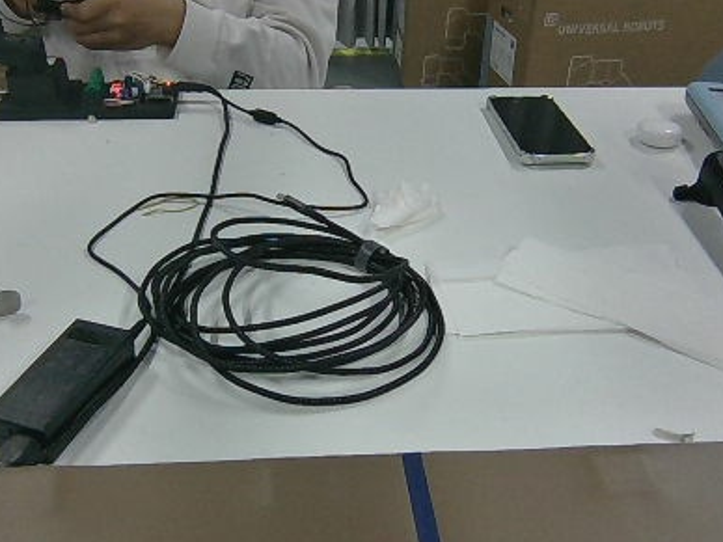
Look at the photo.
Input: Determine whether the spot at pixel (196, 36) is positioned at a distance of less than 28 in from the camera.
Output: no
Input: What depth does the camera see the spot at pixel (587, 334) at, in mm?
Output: 657 mm from the camera.
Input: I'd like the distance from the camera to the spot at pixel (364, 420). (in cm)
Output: Its depth is about 57.2 cm.
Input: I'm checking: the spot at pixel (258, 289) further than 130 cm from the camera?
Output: no
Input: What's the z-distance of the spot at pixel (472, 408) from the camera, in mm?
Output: Maybe 584 mm.
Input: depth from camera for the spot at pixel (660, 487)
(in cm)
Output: Its depth is about 42.8 cm.
